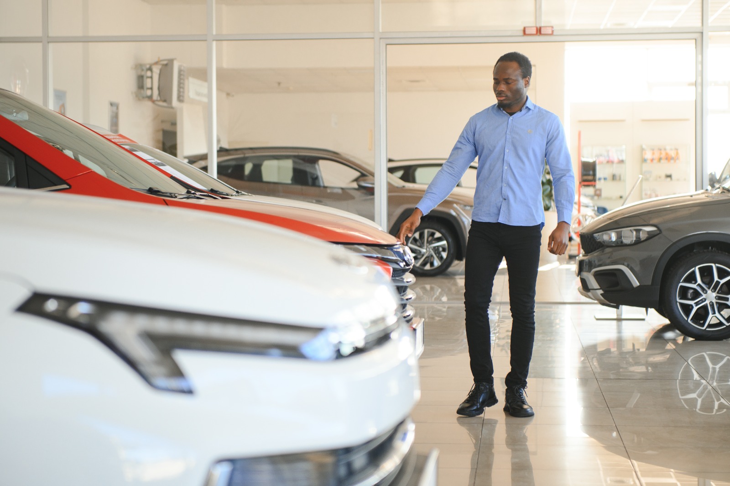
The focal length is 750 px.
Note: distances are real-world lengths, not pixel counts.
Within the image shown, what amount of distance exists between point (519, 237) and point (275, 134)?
4.88 metres

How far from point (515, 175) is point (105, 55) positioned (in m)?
6.30

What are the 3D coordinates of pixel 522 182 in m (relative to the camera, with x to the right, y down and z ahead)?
(0.77, -0.30, 3.66)

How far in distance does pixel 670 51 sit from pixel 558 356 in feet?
13.5

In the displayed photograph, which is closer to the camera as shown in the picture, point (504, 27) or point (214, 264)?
point (214, 264)

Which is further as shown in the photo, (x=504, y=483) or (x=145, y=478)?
(x=504, y=483)

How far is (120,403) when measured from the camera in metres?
1.10

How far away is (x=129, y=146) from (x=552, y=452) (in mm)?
3211

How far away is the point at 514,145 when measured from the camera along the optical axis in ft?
12.1

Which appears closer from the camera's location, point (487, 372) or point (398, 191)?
point (487, 372)

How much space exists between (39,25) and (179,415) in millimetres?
8572

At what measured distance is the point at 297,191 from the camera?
791 centimetres

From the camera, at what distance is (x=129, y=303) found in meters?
1.15

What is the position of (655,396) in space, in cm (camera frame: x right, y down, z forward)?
(158, 84, 406)

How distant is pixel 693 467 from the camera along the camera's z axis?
2973mm

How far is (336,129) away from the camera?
807 cm

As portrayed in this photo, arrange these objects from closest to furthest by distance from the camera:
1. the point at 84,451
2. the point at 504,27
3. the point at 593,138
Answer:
the point at 84,451
the point at 504,27
the point at 593,138

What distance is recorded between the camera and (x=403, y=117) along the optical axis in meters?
8.03

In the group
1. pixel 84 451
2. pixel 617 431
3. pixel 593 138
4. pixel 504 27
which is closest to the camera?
pixel 84 451

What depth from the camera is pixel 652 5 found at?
7.54 m

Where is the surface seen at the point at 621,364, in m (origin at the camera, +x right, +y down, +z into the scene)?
(1.67, 0.79, 4.87)

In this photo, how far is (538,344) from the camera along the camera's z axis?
5.59 metres

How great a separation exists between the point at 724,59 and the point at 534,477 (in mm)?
6167
